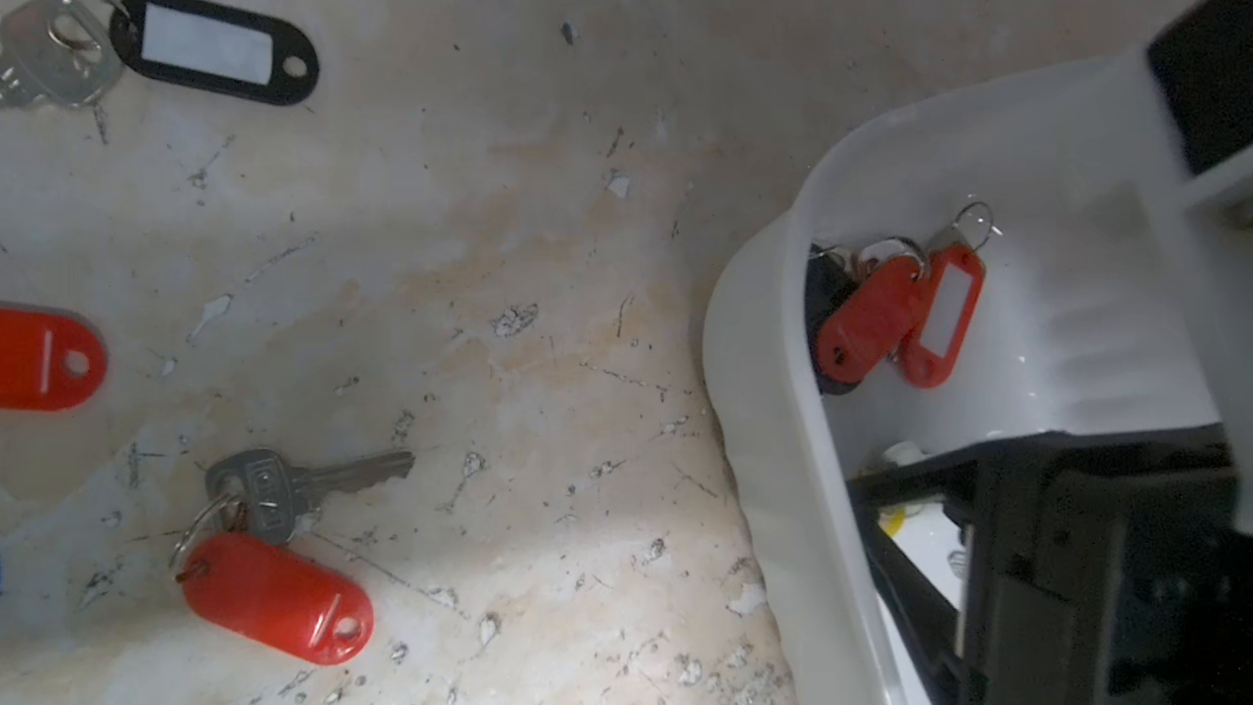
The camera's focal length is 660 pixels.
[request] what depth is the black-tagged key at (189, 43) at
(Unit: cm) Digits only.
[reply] 17.2
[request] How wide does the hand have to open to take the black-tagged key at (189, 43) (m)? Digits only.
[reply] 0.022
